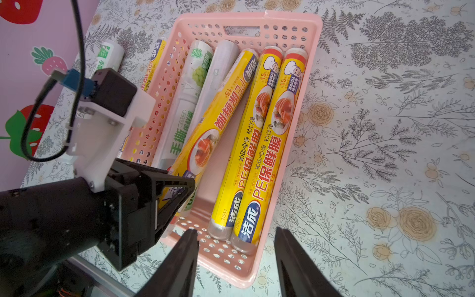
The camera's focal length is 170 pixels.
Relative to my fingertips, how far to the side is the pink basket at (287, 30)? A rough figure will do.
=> 8 cm right
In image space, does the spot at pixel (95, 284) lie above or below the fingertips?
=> below
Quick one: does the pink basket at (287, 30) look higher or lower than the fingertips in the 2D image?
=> higher
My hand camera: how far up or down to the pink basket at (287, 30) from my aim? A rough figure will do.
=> 12 cm up
